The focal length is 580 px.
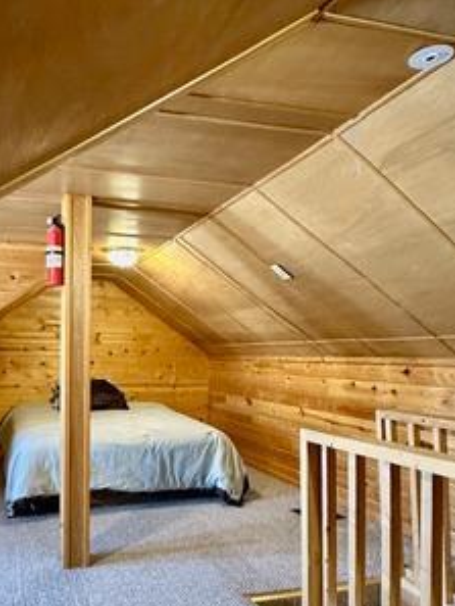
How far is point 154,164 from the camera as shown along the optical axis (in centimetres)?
261

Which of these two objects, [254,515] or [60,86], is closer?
[60,86]

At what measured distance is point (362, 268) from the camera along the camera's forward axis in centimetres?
297

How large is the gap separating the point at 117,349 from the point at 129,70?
16.4 ft

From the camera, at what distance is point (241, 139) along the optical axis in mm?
2354

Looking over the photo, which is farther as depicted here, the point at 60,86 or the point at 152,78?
the point at 152,78

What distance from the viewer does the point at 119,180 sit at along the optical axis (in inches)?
111

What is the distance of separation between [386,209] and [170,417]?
2879mm

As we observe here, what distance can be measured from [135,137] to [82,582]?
1.97 metres

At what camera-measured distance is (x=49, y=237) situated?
3.09 metres

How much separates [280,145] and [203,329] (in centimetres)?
338

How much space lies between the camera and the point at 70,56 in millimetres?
1075

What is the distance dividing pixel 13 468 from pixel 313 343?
7.29 ft

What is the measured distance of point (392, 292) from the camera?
2971 mm

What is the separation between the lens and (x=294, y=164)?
261 cm

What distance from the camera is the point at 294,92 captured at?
198cm

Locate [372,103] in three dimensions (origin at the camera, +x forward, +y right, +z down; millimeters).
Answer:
(2051, 470, -652)

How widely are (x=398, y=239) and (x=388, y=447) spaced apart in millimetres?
1254

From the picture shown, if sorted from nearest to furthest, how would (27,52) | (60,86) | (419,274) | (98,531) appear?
(27,52) < (60,86) < (419,274) < (98,531)

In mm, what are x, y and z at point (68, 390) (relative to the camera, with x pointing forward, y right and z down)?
(2783, -798, 443)

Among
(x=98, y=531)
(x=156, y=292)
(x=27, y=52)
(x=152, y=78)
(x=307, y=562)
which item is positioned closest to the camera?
(x=27, y=52)

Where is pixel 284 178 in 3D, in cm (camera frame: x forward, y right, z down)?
(275, 25, -56)

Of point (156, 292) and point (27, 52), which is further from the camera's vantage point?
point (156, 292)
